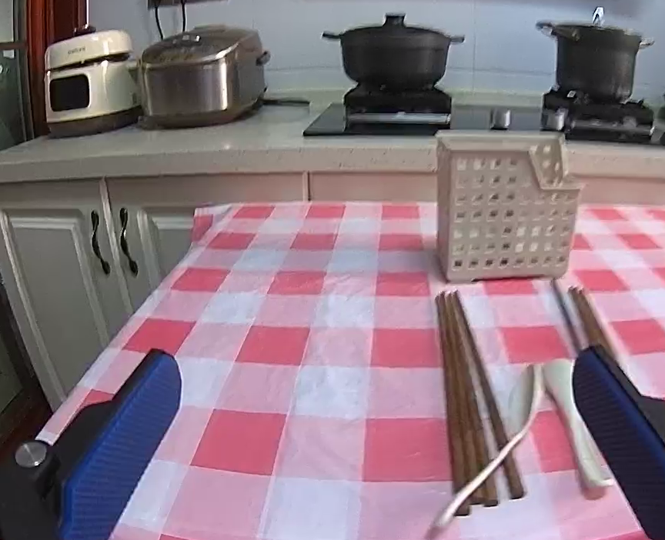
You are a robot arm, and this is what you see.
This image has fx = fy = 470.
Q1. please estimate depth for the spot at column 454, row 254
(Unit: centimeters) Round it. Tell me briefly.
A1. Its depth is about 48 cm.

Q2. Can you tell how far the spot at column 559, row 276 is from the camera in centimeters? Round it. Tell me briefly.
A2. 49 cm.

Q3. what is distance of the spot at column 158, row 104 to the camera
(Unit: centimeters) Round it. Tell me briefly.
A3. Maybe 91 cm.

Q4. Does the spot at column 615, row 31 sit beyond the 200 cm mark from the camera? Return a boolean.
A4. false

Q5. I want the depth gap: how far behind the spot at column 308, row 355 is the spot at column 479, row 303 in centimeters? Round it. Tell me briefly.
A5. That's about 6 cm.

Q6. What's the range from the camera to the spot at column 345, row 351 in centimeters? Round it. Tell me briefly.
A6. Roughly 40 cm from the viewpoint.

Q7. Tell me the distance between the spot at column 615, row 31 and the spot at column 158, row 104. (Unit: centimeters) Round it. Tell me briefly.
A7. About 97 cm, straight-line.

